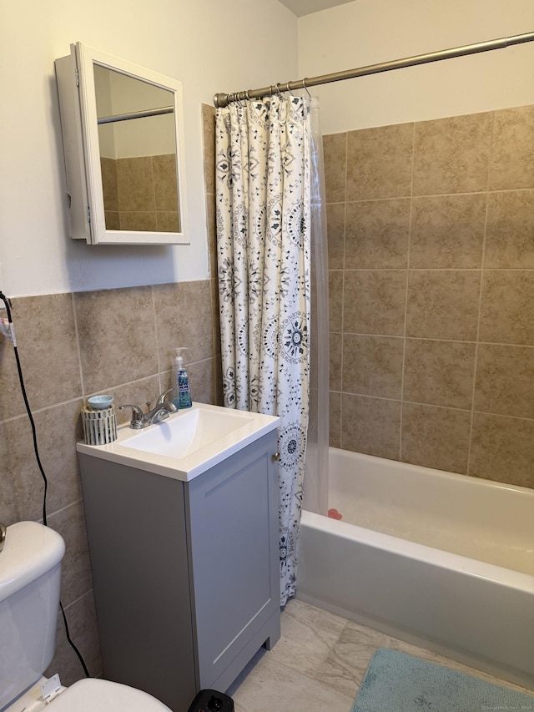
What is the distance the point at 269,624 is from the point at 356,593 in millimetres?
367

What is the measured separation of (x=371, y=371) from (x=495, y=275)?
746 mm

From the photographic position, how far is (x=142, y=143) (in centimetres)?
154

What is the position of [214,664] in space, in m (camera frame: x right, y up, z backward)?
(-0.16, -0.94, -1.48)

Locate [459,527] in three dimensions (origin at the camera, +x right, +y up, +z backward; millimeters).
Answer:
(936, -832, -2352)

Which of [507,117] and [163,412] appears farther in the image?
[507,117]

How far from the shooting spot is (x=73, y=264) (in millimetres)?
1438

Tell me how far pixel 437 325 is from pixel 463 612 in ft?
4.03

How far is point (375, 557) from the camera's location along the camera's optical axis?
1832 millimetres

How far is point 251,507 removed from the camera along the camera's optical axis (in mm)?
1601

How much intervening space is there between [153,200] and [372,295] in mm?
1279

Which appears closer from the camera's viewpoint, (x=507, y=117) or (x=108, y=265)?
(x=108, y=265)

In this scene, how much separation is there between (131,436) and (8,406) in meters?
0.38

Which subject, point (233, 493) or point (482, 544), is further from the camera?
point (482, 544)

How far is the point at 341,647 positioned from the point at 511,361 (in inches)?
55.5

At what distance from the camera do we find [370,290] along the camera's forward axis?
8.09 ft

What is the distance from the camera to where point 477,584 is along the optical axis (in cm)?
164

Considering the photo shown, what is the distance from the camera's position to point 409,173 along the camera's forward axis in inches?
89.6

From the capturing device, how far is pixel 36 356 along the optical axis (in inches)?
53.2

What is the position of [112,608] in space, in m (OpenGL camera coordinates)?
(-0.50, -0.81, -1.55)

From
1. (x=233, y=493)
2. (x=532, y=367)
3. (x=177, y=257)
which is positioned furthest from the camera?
(x=532, y=367)

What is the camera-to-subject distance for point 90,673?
1.61 metres

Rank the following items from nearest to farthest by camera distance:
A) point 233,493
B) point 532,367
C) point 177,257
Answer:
point 233,493
point 177,257
point 532,367
